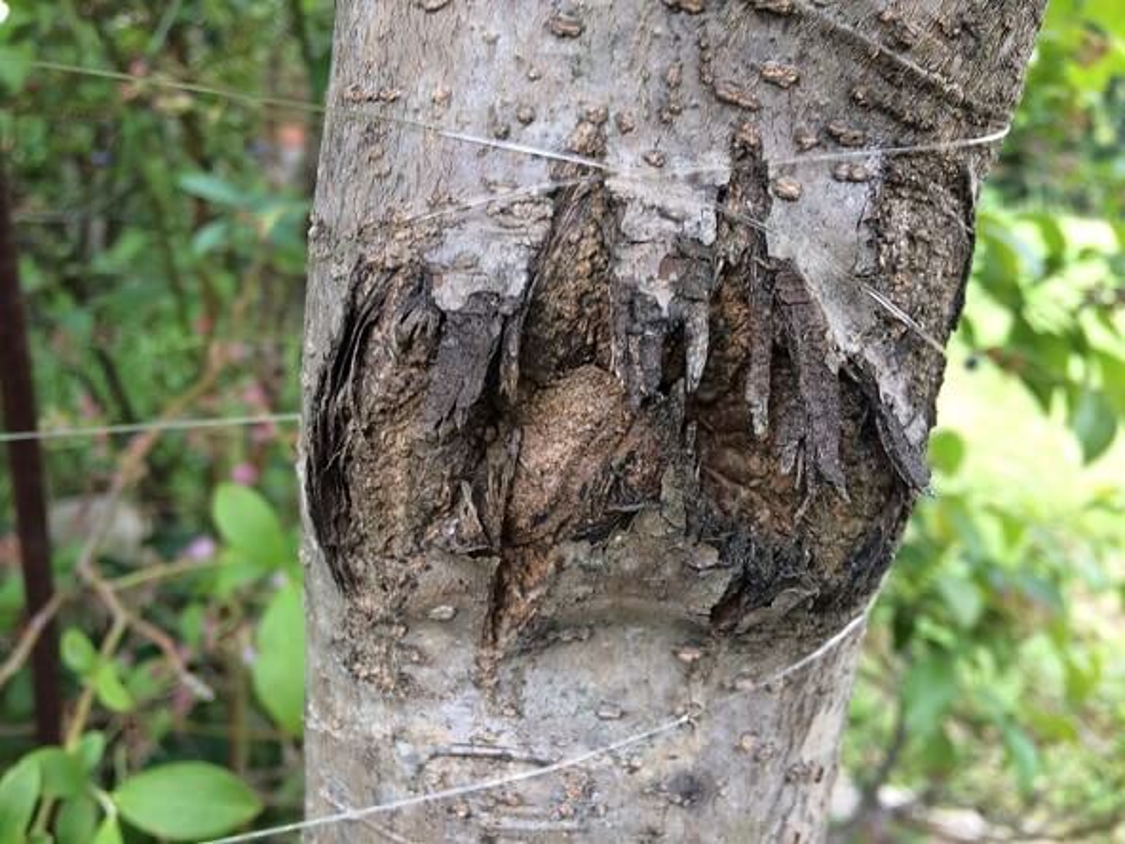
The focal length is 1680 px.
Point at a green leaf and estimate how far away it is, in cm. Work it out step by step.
Location: (282, 660)
Edge pixels: (282, 588), (282, 728)
Size in the image = 728 − 588 = 140 px
Real size ≈ 4.0 cm
Depth = focal length × real size ÷ size in the image = 1680 × 4.0 ÷ 140 = 48.0 cm
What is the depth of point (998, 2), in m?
0.337
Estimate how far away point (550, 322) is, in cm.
33.2
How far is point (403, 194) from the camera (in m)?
0.338
